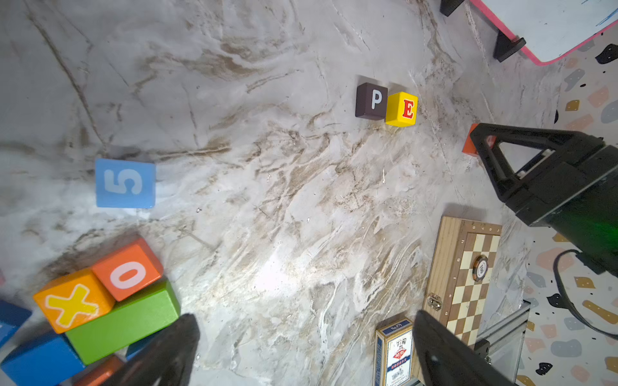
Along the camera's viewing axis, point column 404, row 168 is 27.9 cm out.
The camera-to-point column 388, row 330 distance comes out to 29.7 cm.
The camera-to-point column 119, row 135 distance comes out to 14.9 cm.
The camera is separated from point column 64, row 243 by 14.5 cm.
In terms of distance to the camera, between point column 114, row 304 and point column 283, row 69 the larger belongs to point column 283, row 69.
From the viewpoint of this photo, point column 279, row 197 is 20.8 cm away.
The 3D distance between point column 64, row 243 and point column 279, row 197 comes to 15.4 cm.
